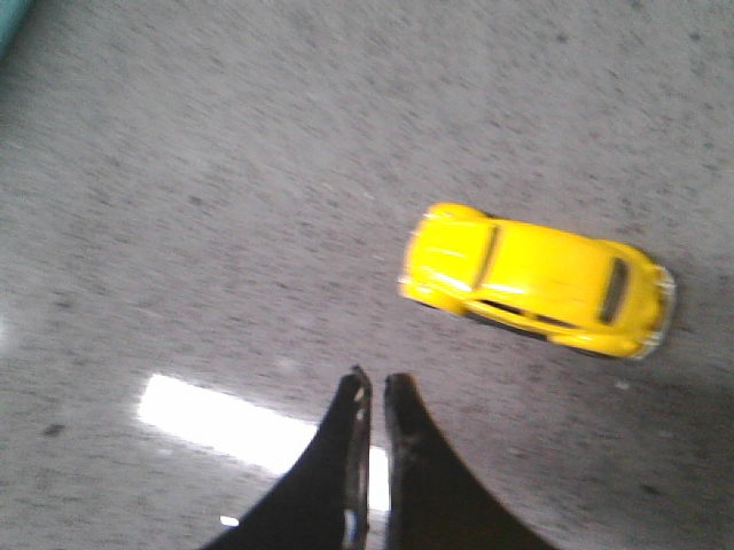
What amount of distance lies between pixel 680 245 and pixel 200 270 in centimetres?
22.8

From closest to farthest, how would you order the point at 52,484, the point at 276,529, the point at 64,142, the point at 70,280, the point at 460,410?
the point at 276,529 → the point at 460,410 → the point at 52,484 → the point at 70,280 → the point at 64,142

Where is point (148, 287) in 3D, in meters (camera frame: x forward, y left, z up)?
(0.299, 0.118, -0.013)

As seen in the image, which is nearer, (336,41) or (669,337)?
(669,337)

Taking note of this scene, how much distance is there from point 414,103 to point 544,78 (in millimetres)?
64

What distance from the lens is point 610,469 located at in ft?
0.748

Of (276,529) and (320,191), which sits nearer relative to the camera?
(276,529)

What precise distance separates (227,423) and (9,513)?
12.4cm

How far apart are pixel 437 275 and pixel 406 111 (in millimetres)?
100

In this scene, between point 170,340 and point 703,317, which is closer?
point 703,317

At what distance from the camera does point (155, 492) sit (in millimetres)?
269

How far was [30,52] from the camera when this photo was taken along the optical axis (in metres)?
0.365

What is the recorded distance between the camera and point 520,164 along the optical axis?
267mm

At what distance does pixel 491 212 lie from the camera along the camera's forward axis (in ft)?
0.867

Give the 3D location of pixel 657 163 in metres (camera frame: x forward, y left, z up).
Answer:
(0.253, -0.128, 0.045)

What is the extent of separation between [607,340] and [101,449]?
0.794ft

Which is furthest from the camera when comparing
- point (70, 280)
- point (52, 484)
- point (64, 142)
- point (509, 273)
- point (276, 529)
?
point (64, 142)

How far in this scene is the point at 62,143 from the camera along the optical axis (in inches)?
13.28

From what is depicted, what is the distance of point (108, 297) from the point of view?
0.303 m

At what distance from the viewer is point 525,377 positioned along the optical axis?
24.4cm

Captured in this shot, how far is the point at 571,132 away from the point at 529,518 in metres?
0.172

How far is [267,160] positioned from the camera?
30.1 cm

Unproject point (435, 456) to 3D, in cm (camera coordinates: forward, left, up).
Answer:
(8.3, -0.9, -2.8)
